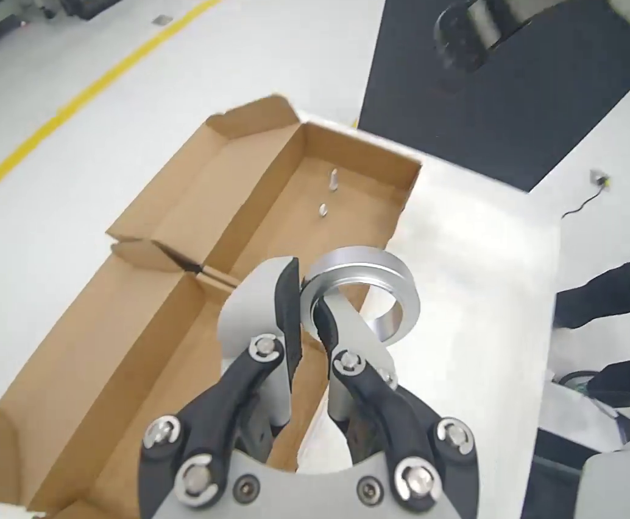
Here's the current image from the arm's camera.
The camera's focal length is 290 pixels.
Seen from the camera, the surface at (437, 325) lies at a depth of 43 cm.
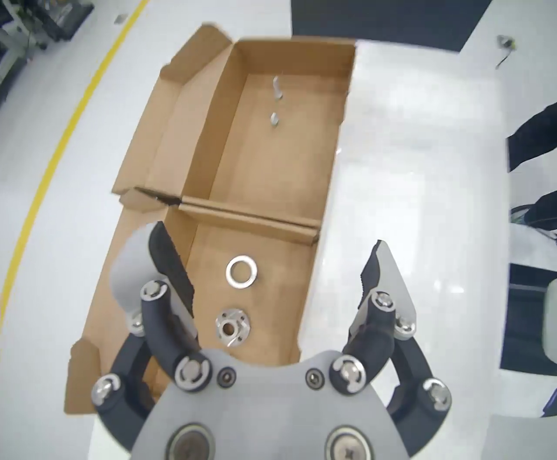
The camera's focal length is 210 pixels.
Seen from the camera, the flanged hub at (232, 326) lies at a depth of 32 cm.
